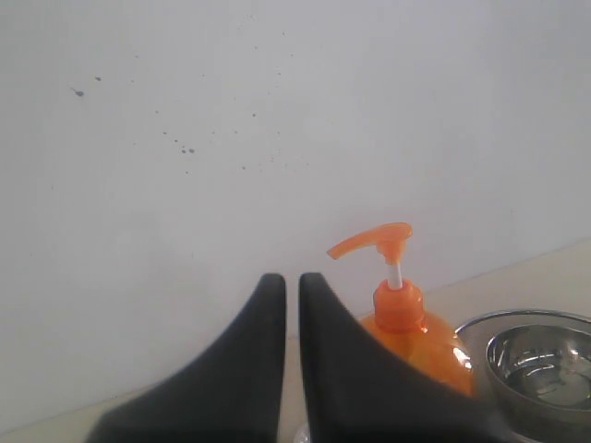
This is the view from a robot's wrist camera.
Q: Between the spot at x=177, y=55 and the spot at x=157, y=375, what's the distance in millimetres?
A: 432
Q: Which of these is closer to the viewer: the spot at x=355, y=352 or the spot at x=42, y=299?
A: spot at x=355, y=352
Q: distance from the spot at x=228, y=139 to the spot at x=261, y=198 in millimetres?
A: 92
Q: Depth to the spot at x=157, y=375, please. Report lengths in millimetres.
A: 643
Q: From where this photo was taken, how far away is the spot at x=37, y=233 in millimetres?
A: 533
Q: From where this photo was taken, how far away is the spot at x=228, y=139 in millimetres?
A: 577
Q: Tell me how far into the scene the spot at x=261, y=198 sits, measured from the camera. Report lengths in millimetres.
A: 614
